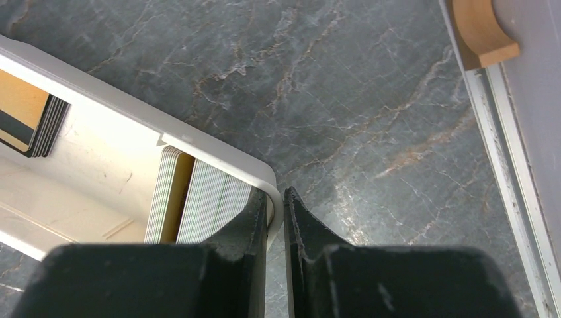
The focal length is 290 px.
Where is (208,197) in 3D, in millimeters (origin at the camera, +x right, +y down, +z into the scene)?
(-38, 20, 155)

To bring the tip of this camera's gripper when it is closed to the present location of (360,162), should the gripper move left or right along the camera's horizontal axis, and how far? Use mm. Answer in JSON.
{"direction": "right", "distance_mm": 56}

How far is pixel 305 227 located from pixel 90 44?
19.8 centimetres

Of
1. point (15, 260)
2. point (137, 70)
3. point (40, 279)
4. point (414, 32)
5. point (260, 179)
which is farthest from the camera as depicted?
point (15, 260)

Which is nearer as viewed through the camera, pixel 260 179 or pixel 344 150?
pixel 260 179

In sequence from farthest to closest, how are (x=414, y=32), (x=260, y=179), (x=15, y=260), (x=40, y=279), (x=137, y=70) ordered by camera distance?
(x=15, y=260), (x=137, y=70), (x=414, y=32), (x=260, y=179), (x=40, y=279)

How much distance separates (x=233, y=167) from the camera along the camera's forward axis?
0.145 metres

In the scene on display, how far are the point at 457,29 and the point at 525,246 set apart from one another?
0.153 meters

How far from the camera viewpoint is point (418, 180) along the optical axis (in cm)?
18.8

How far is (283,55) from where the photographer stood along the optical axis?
182 millimetres

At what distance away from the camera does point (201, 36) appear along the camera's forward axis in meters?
0.185

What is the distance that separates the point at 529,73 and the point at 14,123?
0.341 m

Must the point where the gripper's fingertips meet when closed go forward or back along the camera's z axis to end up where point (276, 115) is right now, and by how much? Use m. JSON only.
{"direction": "forward", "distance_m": 0.040}

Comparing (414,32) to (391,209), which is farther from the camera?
(391,209)

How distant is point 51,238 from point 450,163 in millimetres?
253

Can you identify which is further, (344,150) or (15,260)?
(15,260)

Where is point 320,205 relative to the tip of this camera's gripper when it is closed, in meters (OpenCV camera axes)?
(0.030, 0.015, 0.048)

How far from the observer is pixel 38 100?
0.198m

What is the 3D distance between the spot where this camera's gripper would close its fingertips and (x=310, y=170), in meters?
0.051

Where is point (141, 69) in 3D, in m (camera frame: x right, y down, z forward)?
(-0.093, -0.061, 0.193)

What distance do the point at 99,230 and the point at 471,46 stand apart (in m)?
0.273

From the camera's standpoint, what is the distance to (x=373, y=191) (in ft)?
0.632

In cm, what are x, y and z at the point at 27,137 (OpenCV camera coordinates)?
(-18.2, -1.6, 20.5)

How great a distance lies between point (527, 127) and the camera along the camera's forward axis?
17.9 cm

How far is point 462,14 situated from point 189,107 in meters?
0.190

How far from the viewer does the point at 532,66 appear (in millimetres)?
167

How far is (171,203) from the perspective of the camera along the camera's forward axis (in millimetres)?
160
